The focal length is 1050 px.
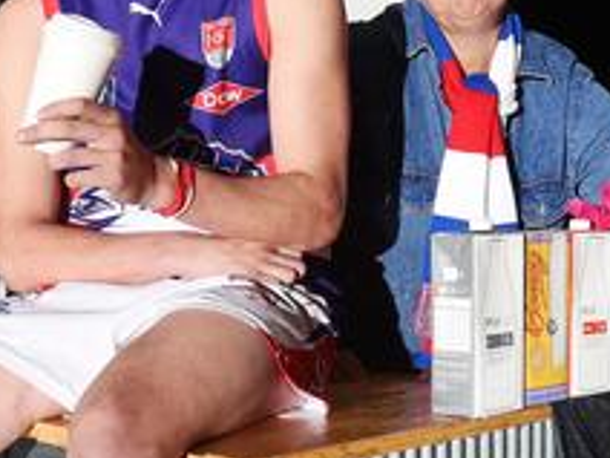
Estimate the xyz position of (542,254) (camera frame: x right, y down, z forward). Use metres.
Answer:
(0.30, 0.03, 1.37)

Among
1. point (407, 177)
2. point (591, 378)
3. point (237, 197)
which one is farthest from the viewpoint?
point (407, 177)

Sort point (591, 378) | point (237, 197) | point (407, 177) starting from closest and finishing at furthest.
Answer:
1. point (237, 197)
2. point (591, 378)
3. point (407, 177)

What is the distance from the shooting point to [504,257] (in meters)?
1.30

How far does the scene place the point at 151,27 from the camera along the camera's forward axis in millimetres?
1308

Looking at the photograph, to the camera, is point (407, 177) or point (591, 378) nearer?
point (591, 378)

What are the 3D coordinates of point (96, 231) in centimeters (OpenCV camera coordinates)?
(-26, 0, 127)

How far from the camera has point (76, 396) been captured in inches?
48.5

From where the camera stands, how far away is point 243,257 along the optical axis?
121 centimetres

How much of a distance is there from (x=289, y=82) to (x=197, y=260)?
0.78 feet

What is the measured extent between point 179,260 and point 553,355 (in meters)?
0.52

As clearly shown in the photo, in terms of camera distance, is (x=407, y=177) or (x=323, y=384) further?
(x=407, y=177)

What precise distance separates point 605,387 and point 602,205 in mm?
315

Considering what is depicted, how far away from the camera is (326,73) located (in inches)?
49.2

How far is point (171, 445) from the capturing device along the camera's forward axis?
1.04 meters

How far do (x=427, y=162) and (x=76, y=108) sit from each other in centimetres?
91

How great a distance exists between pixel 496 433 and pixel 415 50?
749mm

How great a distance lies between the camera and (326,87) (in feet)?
4.09

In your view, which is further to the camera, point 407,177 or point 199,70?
point 407,177

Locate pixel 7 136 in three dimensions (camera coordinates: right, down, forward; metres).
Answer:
(-0.38, -0.12, 1.30)

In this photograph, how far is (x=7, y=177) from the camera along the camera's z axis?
4.23ft

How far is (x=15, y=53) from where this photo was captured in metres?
1.33

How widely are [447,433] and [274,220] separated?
327 mm
